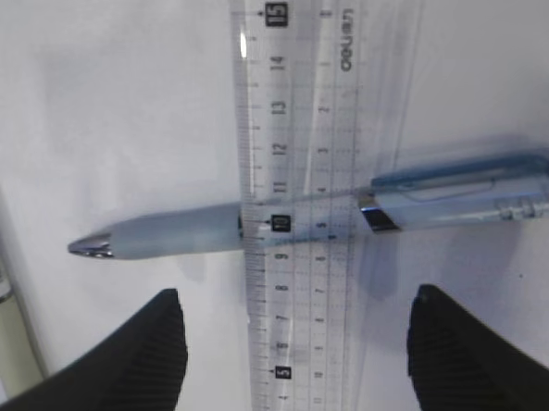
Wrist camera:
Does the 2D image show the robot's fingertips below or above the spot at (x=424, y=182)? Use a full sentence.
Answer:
In the 2D image, the robot's fingertips are below the spot at (x=424, y=182).
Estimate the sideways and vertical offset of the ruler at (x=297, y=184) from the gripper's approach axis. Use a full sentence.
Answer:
Move the gripper 0.1 centimeters to the right and 2.8 centimeters up.
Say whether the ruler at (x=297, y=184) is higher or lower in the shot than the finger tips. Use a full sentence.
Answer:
In the shot, the ruler at (x=297, y=184) appears higher than the finger tips.
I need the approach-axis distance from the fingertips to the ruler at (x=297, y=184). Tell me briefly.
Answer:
About 1.2 centimeters.
